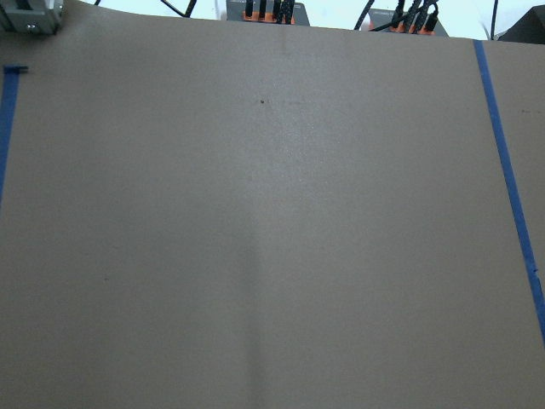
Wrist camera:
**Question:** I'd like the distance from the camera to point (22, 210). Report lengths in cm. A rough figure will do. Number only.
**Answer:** 26

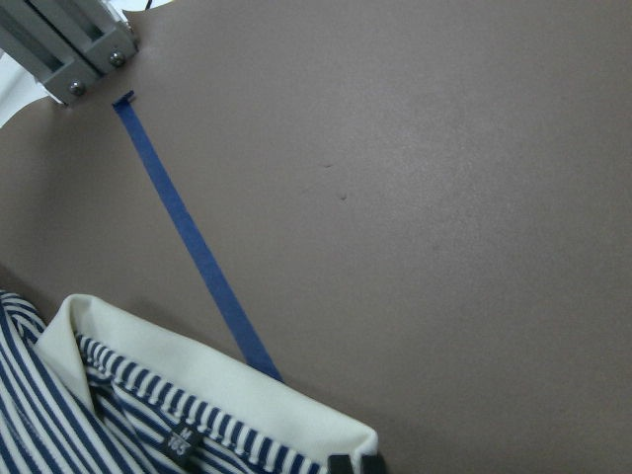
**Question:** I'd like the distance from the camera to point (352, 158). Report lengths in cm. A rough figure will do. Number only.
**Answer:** 23

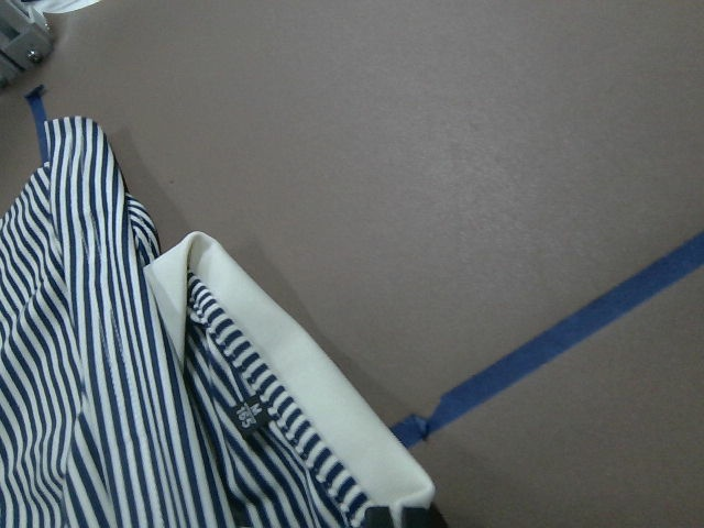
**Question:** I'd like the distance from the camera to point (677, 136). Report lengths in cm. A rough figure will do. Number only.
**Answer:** 20

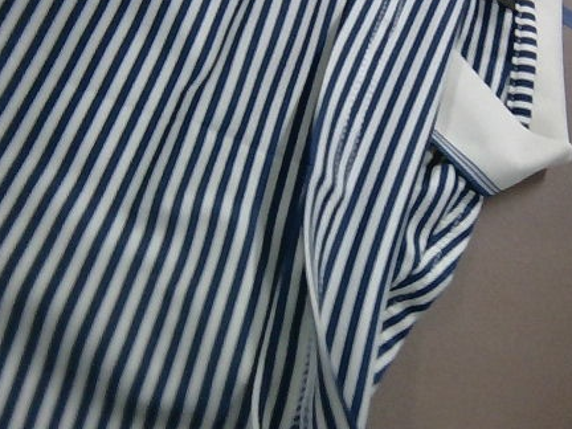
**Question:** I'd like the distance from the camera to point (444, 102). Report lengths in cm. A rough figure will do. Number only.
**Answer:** 24

